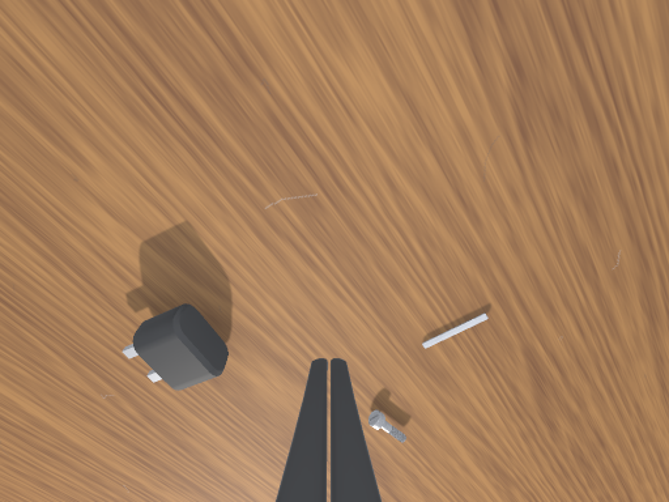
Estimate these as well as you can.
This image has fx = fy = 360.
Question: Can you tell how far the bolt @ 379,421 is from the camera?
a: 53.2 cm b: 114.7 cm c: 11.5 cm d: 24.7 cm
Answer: d

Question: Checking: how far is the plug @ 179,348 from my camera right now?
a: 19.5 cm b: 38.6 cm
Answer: a

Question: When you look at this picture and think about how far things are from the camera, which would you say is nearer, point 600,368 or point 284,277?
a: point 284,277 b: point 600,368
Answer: a

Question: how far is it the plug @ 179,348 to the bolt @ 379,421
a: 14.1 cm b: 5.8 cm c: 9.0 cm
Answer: a

